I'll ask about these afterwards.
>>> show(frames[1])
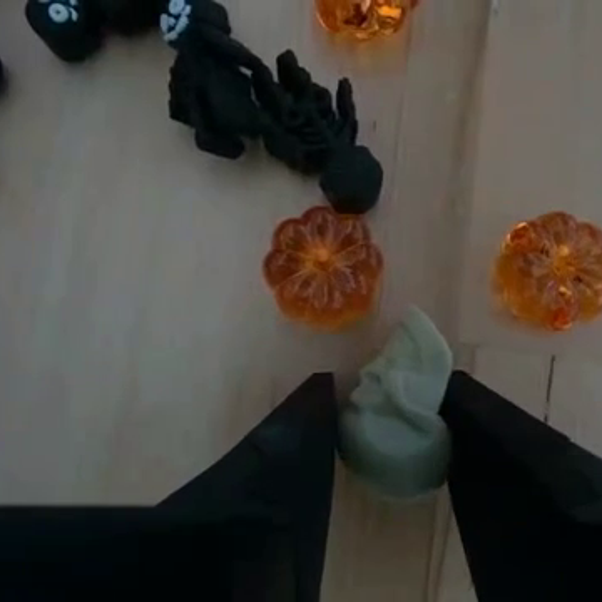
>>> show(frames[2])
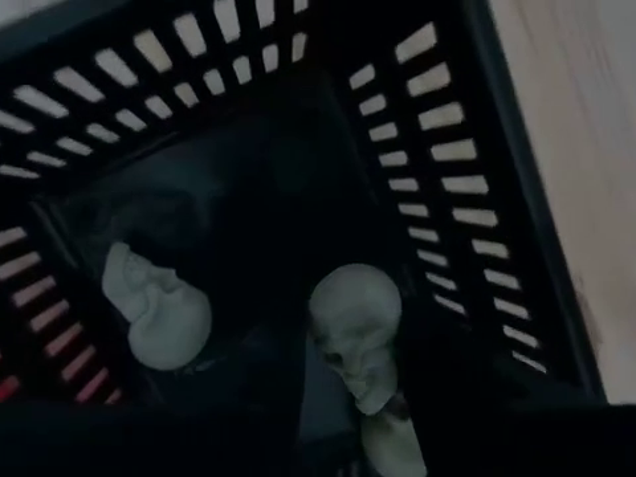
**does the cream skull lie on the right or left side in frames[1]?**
Right

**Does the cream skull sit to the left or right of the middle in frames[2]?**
Left

